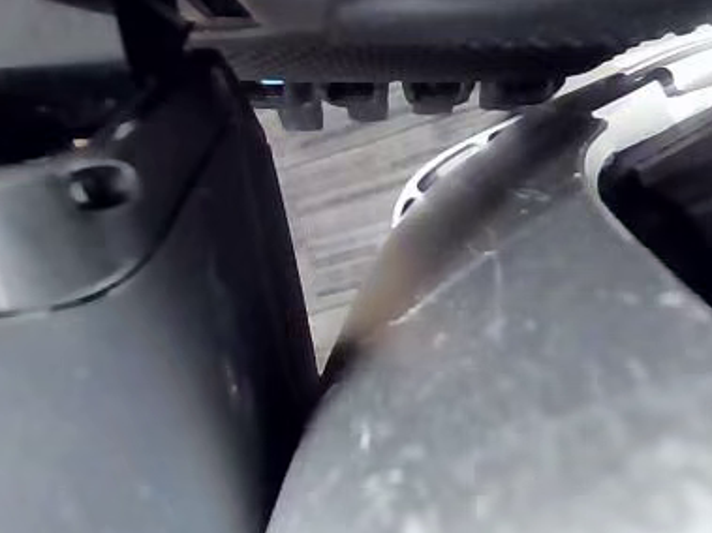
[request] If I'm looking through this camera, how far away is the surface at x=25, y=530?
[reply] approx. 6.3 centimeters
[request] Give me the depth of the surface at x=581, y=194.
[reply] approx. 7.7 centimeters
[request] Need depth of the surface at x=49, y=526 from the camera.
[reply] approx. 6.3 centimeters
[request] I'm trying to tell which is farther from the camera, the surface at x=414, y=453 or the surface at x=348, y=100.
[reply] the surface at x=348, y=100
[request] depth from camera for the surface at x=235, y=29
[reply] approx. 6.3 centimeters
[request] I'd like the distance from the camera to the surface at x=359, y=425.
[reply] approx. 6.8 centimeters
